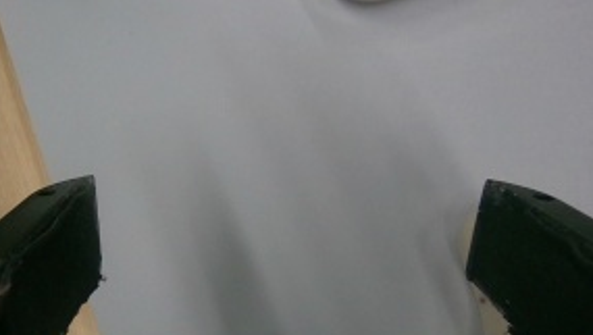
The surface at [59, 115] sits 199 mm from the camera.
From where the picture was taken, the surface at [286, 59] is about 223 mm away.
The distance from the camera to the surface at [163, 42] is 218 mm.
